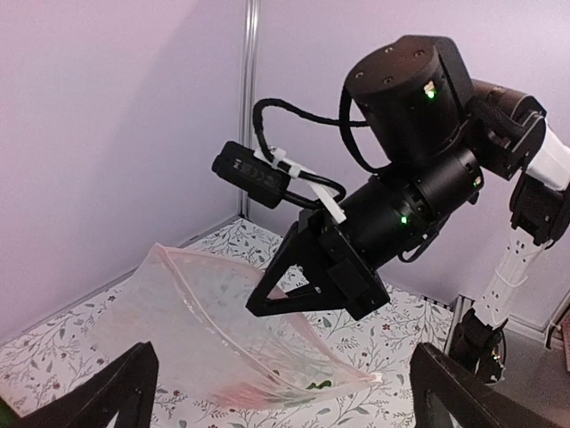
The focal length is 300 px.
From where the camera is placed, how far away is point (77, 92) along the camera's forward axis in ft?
1.547

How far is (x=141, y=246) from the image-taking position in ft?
2.405

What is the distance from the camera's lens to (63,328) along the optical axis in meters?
0.507

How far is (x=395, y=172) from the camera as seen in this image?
7.73 inches

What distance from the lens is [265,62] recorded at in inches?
31.78

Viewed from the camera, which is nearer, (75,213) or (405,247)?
(405,247)

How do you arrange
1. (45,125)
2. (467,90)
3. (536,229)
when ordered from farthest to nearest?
(45,125) > (536,229) > (467,90)

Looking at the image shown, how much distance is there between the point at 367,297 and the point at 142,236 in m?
0.690

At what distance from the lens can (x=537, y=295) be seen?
1.822 feet

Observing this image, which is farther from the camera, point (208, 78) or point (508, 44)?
point (208, 78)

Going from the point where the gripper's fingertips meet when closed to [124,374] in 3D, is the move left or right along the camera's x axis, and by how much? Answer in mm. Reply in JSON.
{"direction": "left", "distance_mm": 46}

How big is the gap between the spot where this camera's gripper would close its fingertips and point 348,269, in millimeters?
91

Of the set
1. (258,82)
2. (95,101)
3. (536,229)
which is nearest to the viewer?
(536,229)

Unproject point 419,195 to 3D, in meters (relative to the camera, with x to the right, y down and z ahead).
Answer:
(0.090, -0.009, 0.185)

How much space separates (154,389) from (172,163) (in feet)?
2.349

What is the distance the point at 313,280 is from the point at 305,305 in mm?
25

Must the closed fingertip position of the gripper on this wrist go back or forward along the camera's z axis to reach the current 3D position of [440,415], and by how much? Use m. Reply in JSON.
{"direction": "back", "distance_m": 0.020}

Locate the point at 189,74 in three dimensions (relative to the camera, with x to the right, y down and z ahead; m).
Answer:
(-0.231, -0.338, 0.682)

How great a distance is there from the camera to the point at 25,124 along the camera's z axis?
0.402 meters

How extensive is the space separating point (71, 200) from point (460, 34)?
0.897 meters

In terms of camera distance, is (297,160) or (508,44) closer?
(508,44)

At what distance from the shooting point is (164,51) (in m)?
0.597

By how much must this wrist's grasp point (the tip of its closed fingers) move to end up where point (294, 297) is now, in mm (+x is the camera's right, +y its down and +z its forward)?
(9, 15, 132)

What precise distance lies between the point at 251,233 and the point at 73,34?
71.2cm

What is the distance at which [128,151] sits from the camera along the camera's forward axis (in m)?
0.621

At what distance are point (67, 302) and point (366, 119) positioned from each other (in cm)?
73.7

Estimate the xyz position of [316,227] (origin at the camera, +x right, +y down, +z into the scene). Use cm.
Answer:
(2.4, 1.2, 21.2)
